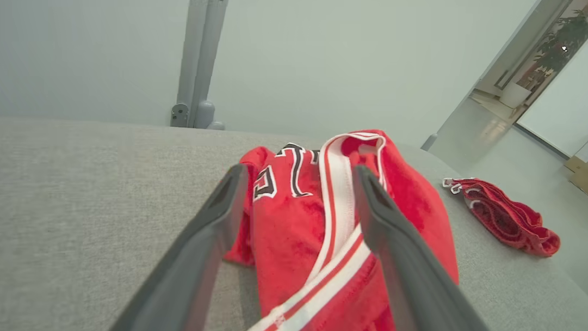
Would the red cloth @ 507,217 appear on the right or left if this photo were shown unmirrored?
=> right
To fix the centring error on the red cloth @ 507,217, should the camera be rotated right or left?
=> right
